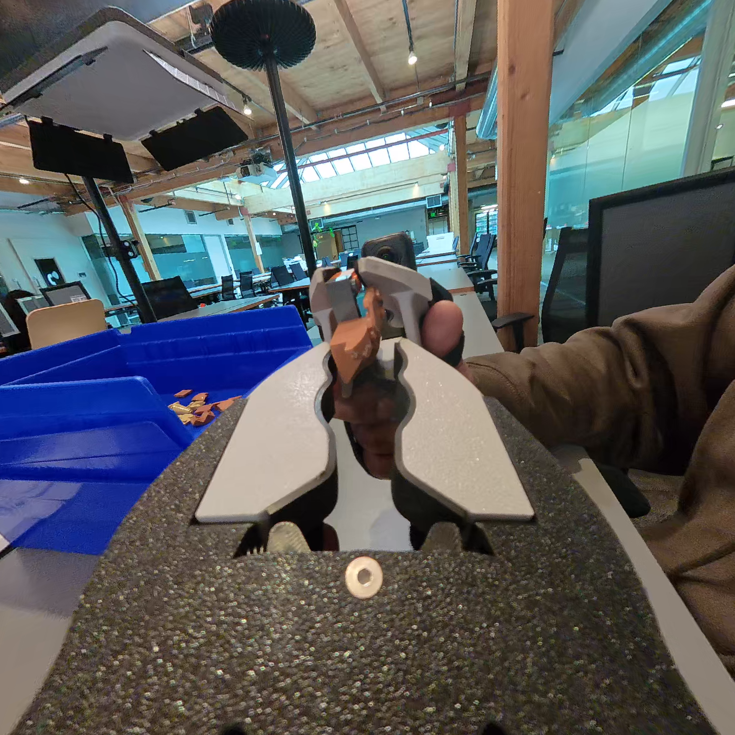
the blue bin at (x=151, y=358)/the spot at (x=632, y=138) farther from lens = the spot at (x=632, y=138)
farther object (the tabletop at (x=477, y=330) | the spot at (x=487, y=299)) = the spot at (x=487, y=299)
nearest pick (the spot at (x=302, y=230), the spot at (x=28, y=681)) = the spot at (x=28, y=681)
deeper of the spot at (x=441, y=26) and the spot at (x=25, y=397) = the spot at (x=441, y=26)
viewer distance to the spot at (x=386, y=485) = 31.9 cm
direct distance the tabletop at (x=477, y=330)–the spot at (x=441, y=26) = 499.5 cm
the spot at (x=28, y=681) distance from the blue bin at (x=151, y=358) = 32.6 cm
